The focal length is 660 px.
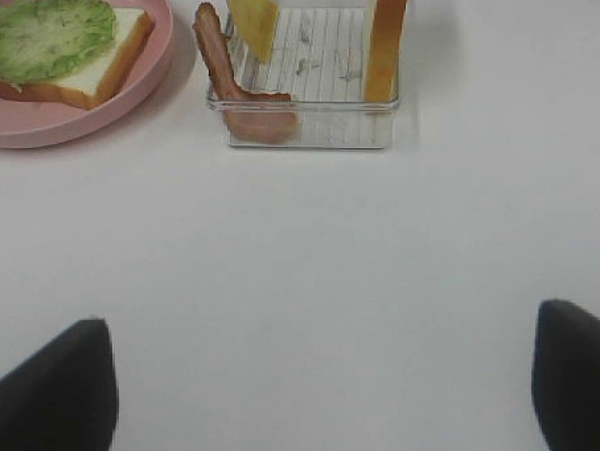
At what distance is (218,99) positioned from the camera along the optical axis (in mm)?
454

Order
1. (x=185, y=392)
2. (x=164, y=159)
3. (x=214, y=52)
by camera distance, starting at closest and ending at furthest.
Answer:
(x=185, y=392) < (x=214, y=52) < (x=164, y=159)

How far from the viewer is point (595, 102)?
48.5 centimetres

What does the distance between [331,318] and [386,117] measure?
0.475 feet

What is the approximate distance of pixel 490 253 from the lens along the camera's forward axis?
16.24 inches

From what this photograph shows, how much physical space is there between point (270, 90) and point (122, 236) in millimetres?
167

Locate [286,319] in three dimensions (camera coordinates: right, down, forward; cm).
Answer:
(-0.8, 5.5, 39.6)

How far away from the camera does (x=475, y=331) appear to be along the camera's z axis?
0.382 metres

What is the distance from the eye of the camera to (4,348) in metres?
0.400

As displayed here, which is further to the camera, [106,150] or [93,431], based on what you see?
[106,150]

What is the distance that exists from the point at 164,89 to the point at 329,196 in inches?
6.99

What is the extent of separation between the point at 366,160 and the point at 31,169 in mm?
244

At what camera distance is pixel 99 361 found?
114mm

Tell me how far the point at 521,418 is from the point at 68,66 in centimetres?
40.2

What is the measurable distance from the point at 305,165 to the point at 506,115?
6.10 inches

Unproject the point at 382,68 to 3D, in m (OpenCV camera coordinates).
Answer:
(0.058, -0.110, 0.454)

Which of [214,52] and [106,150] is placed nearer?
[214,52]

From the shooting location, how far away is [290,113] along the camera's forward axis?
0.450 m

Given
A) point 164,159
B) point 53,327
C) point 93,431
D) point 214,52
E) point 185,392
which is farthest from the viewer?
point 164,159

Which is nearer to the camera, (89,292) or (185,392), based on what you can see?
(185,392)

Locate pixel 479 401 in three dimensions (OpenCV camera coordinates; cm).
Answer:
(9.5, 9.3, 35.7)

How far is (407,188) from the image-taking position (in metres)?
0.449

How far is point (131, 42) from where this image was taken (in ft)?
1.763
